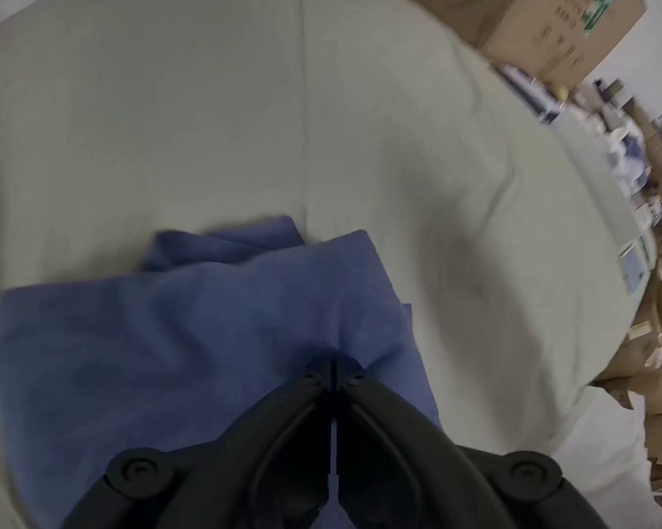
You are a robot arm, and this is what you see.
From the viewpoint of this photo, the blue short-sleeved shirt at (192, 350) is 5.5 inches away.
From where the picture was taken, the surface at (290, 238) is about 6.6 inches away.
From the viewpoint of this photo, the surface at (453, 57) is 14.1 inches away.
